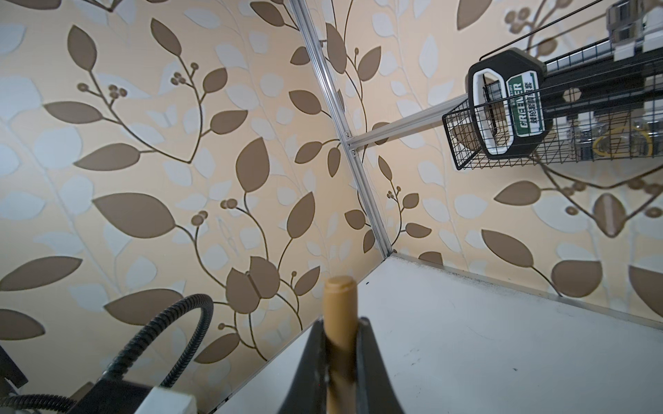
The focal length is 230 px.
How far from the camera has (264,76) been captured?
700 millimetres

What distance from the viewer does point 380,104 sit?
67.0 centimetres

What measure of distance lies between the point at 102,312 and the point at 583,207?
986mm

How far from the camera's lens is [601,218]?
0.393 m

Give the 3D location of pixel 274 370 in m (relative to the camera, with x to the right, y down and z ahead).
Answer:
(-0.170, 0.412, 0.604)

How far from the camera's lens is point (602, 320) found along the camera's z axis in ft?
1.341

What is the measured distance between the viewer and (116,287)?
52.8 cm

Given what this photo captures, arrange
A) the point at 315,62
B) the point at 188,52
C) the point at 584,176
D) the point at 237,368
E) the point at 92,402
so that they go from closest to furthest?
the point at 92,402, the point at 584,176, the point at 188,52, the point at 237,368, the point at 315,62

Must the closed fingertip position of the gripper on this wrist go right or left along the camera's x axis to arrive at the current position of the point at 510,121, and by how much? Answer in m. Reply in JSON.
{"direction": "right", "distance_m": 0.223}

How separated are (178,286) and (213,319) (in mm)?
126

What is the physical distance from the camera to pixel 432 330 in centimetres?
52.5

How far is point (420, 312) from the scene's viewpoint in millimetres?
583

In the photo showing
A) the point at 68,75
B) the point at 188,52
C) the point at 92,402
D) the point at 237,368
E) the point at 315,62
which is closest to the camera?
the point at 92,402

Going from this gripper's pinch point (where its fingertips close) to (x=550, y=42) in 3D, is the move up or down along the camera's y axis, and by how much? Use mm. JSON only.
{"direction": "up", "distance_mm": 279}

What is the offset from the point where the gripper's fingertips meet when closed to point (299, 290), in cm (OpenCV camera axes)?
(-13.2, 22.4, 66.4)

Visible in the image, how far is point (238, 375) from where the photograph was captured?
662mm

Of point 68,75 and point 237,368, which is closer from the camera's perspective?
point 68,75

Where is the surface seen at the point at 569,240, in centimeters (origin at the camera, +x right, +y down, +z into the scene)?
(43.7, 7.0, 44.2)

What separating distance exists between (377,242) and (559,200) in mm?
577

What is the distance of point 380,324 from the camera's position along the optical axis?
23.62 inches

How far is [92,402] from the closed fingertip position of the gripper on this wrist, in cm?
11.2

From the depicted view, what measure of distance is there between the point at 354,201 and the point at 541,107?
2.084 ft

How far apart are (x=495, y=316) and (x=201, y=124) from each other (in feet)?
2.705

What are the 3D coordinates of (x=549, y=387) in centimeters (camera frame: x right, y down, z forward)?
(32.2, 27.0, 35.7)

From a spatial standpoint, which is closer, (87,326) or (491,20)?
(491,20)

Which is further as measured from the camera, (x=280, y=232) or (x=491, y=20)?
(x=280, y=232)

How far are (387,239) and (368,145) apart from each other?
35.4 cm
